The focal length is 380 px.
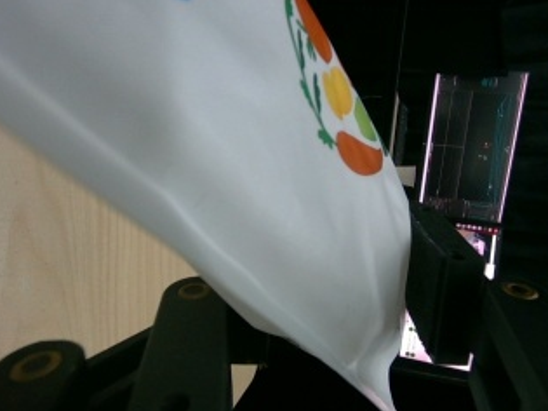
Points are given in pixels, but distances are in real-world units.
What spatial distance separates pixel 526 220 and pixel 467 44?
0.977 metres

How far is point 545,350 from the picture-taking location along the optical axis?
52 mm

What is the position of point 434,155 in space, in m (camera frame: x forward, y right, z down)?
(1.785, 0.779, -0.242)

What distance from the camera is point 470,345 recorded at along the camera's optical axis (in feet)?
0.245

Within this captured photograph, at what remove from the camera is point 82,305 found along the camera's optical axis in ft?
0.784

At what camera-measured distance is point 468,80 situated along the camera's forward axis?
167.1cm

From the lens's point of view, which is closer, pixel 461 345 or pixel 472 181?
pixel 461 345

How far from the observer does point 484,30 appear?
1.564 m

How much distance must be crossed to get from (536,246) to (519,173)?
1.333 feet

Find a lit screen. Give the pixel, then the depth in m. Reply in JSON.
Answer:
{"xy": [468, 145], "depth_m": 1.719}

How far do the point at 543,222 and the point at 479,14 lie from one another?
1.100m

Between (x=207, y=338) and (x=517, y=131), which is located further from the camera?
(x=517, y=131)

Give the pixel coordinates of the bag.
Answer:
(195,128)

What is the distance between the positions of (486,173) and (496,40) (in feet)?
1.912

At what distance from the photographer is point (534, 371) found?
49mm

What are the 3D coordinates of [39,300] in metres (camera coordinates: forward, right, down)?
(0.210, -0.125, 0.051)

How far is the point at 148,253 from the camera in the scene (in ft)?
0.961

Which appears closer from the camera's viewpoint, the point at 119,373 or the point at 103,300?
the point at 119,373

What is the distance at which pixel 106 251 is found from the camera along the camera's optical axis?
252 millimetres
